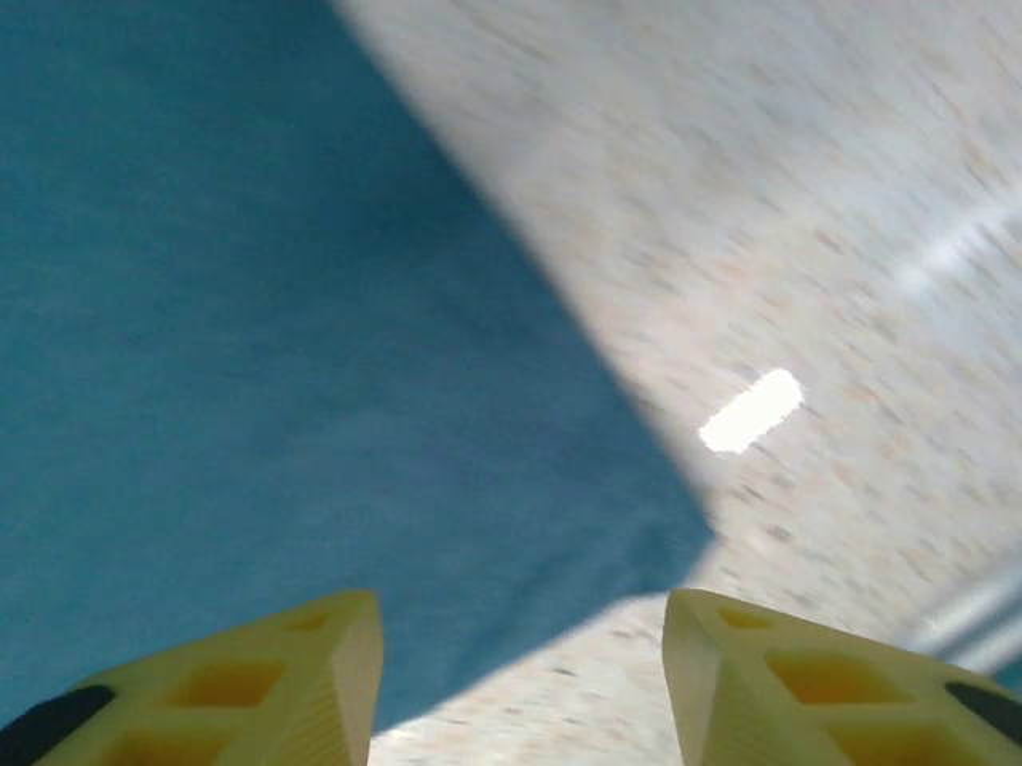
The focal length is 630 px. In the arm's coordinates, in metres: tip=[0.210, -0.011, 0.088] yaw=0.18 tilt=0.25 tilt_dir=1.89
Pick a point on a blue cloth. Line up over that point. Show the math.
Blue cloth: at (296, 382)
Going straight down, the gripper lands at: (531, 455)
Error right in the picture ≈ -0.063 m
Error up in the picture ≈ 0.022 m
Picture right, in the arm's axes = (cos(yaw), sin(yaw)) = (cos(0.18), sin(0.18)) = (0.984, 0.179)
Picture up, in the arm's axes = (-sin(yaw), cos(yaw)) = (-0.179, 0.984)
Move = error right · picture right + error up · picture up = -0.063 · (0.984, 0.179) + 0.022 · (-0.179, 0.984) = (-0.066, 0.010) m
Target = tip + move = (0.210, -0.011) + (-0.066, 0.010) = (0.144, -0.001) m
Length of the move = √((-0.066)² + 0.010²) = 0.067 m
Lined up already (within 0.02 m)? 0.067 ≥ 0.02, so no
